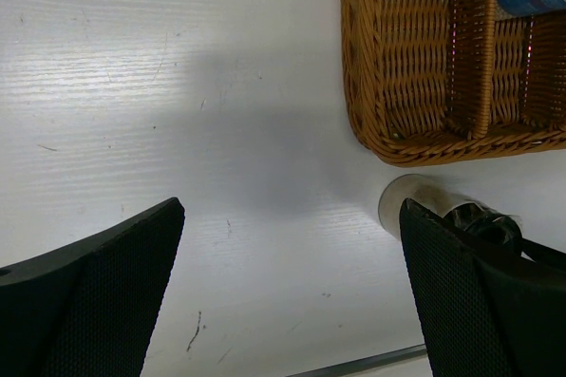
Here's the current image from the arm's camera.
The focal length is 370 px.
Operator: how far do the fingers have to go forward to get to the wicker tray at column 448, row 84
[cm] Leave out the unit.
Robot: 18.6
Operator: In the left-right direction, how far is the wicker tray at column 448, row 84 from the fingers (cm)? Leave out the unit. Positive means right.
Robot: +13.5
